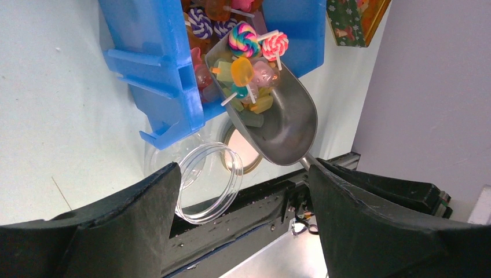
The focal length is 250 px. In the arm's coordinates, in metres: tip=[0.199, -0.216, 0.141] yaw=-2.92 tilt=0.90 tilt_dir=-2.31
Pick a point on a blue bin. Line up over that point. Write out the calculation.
Blue bin: pixel (149, 57)
Where the gripper would land: (139, 117)
Gap right in the picture ≈ -0.026 m, ignoring height (the point only appears right of the landing spot because of the viewpoint)
Gap up in the picture ≈ 0.063 m
Picture right, in the arm's axes = (cos(yaw), sin(yaw)) = (cos(-2.92), sin(-2.92)) = (-0.976, -0.220)
Picture up, in the arm's axes = (-sin(yaw), cos(yaw)) = (0.220, -0.976)
Move = gap right × picture right + gap up × picture up = -0.026 × (-0.976, -0.220) + 0.063 × (0.220, -0.976) = (0.039, -0.056) m
Goal = tip + move = (0.199, -0.216) + (0.039, -0.056) = (0.238, -0.272) m
Distance to move = √(0.039² + (-0.056)²) = 0.068 m
Lined up to begin with (within 0.02 m)? 0.068 ≥ 0.02, so no
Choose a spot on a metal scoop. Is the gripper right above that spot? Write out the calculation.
Metal scoop: pixel (282, 140)
Where the gripper would land: (139, 117)
Gap right in the picture ≈ 0.105 m
Gap up in the picture ≈ -0.029 m
Picture right, in the arm's axes = (cos(yaw), sin(yaw)) = (cos(-2.92), sin(-2.92)) = (-0.976, -0.220)
Picture up, in the arm's axes = (-sin(yaw), cos(yaw)) = (0.220, -0.976)
Move = gap right × picture right + gap up × picture up = 0.105 × (-0.976, -0.220) + (-0.029) × (0.220, -0.976) = (-0.109, 0.005) m
Goal = tip + move = (0.199, -0.216) + (-0.109, 0.005) = (0.090, -0.211) m
Distance to move = √((-0.109)² + 0.005²) = 0.109 m
Lined up (within 0.02 m)? 0.109 ≥ 0.02, so no
